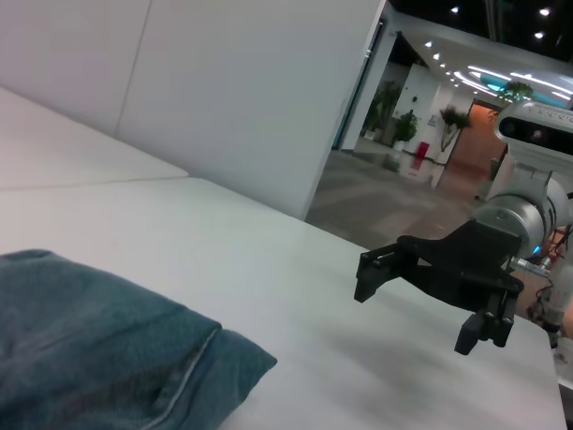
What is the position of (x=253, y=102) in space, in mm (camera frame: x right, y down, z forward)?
(-55, -185, 941)

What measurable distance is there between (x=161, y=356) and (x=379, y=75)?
487.4 cm

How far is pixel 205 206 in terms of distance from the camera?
0.782m

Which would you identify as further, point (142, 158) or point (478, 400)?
point (142, 158)

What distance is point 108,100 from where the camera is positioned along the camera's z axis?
40.67 inches

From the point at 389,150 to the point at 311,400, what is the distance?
4.752 m

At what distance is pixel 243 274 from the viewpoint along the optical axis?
583mm

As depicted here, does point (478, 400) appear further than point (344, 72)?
No

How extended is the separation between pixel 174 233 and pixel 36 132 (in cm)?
37.2

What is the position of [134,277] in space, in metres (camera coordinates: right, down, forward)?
(-0.130, 0.054, 0.489)

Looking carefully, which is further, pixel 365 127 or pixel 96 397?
pixel 365 127

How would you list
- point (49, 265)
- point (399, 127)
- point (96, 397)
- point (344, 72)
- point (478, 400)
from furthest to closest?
point (399, 127) > point (344, 72) > point (478, 400) > point (49, 265) > point (96, 397)

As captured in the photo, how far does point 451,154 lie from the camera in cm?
503.2

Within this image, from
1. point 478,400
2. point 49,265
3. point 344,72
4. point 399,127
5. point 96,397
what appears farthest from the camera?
point 399,127

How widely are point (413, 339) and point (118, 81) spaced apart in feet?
2.359

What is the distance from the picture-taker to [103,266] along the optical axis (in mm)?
492

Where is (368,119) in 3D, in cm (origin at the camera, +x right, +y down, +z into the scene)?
(71.5, -83.6, 499.9)

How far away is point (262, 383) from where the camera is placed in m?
0.395

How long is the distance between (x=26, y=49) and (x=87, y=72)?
0.141 meters

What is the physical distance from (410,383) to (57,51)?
2.937 ft

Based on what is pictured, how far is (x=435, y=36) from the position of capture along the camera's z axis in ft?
16.786

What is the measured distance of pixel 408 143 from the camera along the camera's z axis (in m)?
4.985

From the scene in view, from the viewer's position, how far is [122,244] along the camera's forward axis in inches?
21.75
